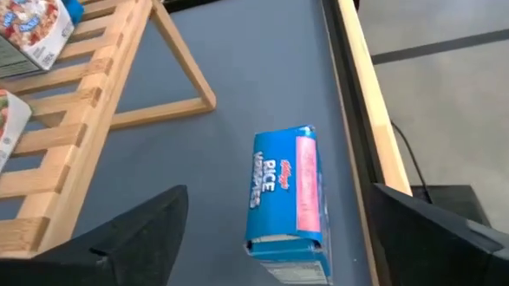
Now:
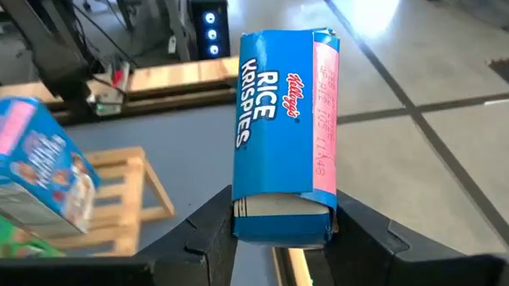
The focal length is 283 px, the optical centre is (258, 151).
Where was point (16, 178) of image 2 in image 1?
out of view
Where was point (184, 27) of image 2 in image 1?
out of view
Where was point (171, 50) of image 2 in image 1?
out of view
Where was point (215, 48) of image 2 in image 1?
out of view
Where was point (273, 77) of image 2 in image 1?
moved
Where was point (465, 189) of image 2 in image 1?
out of view
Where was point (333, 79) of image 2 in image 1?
moved
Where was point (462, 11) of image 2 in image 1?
out of view
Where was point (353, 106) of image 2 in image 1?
[468, 28]
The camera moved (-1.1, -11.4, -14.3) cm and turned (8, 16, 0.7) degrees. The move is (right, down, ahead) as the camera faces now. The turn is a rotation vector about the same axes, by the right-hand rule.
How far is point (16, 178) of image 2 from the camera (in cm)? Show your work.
Same point in image 1: out of view, so can't triangulate
Estimated depth: about 21.2 cm
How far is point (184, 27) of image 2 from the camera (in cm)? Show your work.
Same point in image 1: out of view, so can't triangulate
Estimated depth: about 163.2 cm
